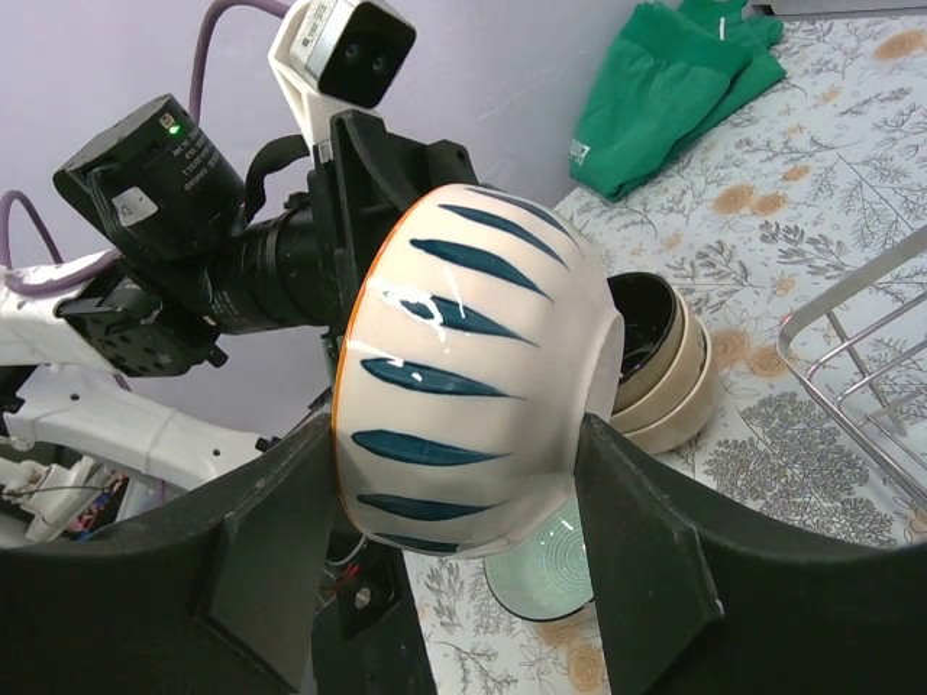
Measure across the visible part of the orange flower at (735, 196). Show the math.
Actual span ≈ 3.9 cm
Opposite edges: (717, 212), (750, 185)
Apparent span = √((750 − 717)² + (212 − 185)²) = 43 px
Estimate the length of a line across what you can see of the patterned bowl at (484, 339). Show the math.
Actual span ≈ 9.6 cm
Opposite edges: (421, 553), (531, 203)
Apparent span = √((531 − 421)² + (553 − 203)²) = 367 px
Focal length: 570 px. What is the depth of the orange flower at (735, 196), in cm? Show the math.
Distance from the camera = focal length × actual span / apparent span = 570 × 3.9 / 43 = 51.7 cm
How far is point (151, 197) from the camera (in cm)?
23.9
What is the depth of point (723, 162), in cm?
58.4
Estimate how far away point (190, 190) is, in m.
0.24
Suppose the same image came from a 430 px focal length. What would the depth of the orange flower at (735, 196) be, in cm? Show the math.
Distance from the camera = focal length × actual span / apparent span = 430 × 3.9 / 43 = 39.0 cm
